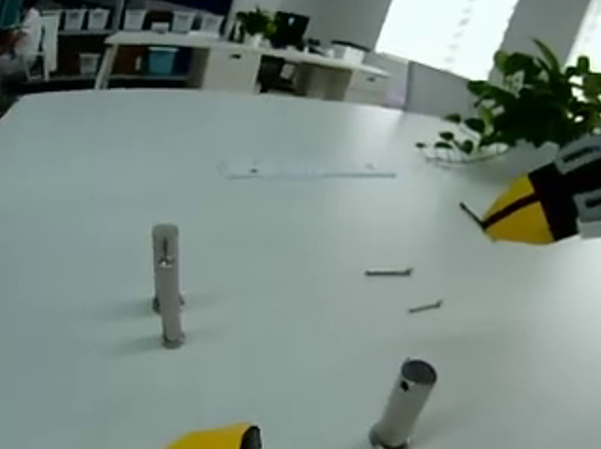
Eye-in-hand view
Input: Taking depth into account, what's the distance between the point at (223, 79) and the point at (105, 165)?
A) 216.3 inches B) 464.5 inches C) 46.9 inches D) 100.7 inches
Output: D) 100.7 inches
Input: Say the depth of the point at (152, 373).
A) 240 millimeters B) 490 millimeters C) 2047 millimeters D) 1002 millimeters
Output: A) 240 millimeters
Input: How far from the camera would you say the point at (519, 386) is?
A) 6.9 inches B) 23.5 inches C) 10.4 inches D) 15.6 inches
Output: C) 10.4 inches
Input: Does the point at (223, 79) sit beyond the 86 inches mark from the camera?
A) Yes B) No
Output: A) Yes
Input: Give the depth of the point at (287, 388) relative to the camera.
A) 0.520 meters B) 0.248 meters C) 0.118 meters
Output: B) 0.248 meters
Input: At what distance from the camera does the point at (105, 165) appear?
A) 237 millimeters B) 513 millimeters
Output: B) 513 millimeters
